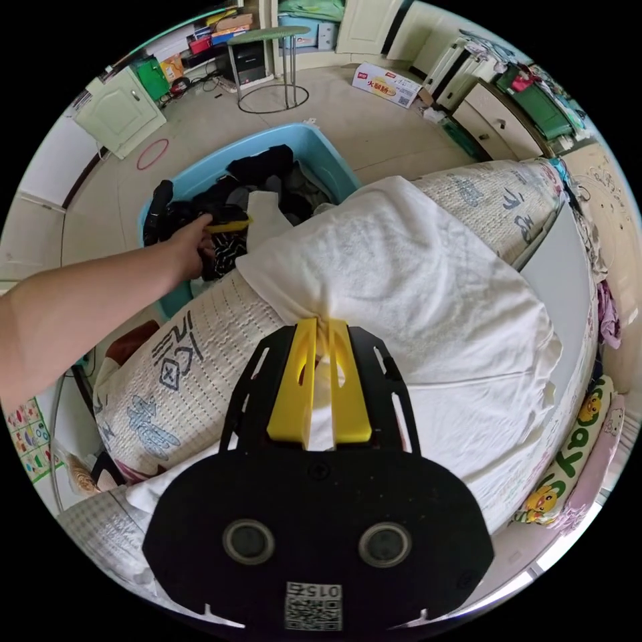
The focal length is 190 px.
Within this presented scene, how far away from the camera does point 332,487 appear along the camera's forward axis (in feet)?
0.134

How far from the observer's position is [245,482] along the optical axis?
41 millimetres

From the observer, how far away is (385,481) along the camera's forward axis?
1.65 inches

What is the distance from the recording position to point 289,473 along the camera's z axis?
44 mm

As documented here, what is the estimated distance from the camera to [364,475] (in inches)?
1.72

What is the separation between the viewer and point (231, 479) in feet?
0.134

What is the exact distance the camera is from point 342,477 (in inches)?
1.70

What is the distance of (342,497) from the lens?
0.039 m
